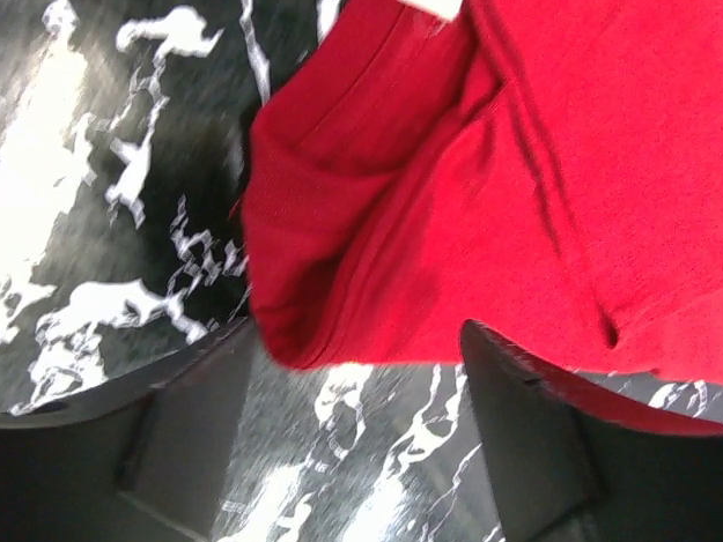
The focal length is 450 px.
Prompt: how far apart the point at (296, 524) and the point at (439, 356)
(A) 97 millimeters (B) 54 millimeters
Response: A

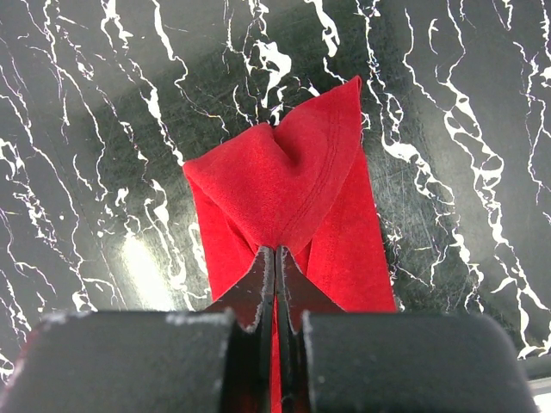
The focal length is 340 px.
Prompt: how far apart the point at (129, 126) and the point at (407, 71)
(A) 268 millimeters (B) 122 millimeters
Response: A

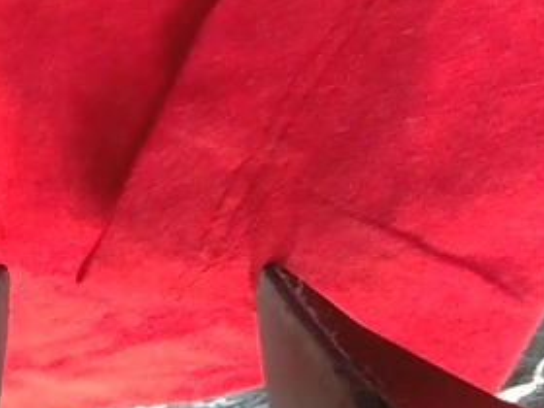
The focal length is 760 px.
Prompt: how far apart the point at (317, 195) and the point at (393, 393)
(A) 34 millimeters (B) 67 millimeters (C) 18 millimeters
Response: B

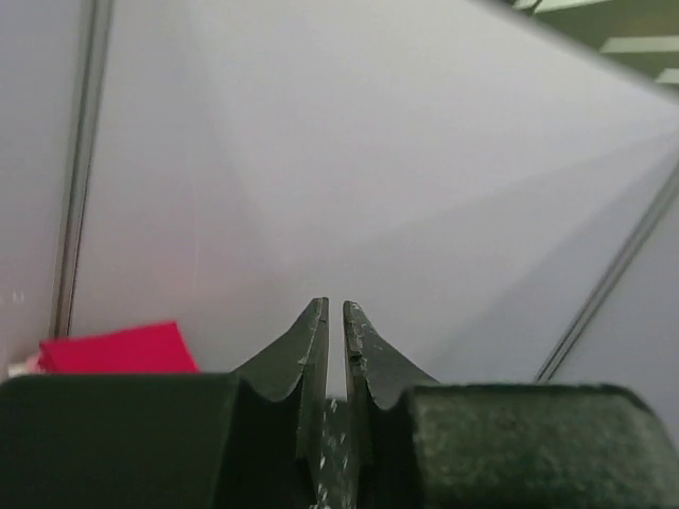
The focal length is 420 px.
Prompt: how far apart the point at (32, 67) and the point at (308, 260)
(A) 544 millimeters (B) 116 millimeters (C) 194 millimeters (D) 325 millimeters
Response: A

